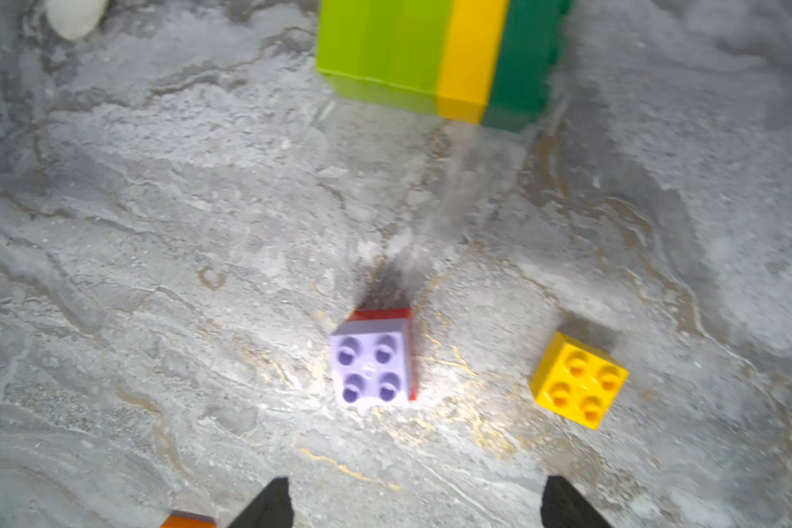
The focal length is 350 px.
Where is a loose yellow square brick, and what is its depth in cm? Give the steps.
Position in the image: (579, 379)
Endpoints: (560, 415), (594, 348)
Size in the image = √((594 − 560)² + (415 − 348)²) = 75 px
Physical size ≈ 3.4 cm
Distance = focal length × physical size / size in the image = 350 × 3.4 / 75 = 15.9 cm
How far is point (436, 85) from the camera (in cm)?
13.1
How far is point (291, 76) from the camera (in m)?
0.16
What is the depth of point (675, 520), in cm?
19.7
